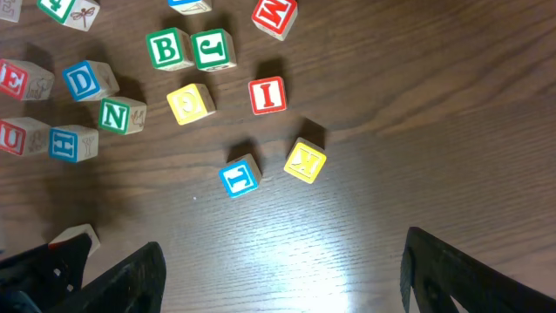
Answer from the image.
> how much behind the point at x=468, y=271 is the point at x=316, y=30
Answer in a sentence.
Seen from the camera, the point at x=316, y=30 lies further off than the point at x=468, y=271 by about 0.200 m.
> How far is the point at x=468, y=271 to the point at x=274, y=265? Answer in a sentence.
A straight line from the point at x=468, y=271 to the point at x=274, y=265 would be 0.279 m long.
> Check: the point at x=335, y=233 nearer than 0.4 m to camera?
yes
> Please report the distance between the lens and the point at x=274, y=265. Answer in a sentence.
The range from the camera to the point at x=274, y=265 is 0.322 m.
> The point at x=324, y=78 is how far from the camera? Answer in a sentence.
From the lens, the point at x=324, y=78 is about 0.274 m away.
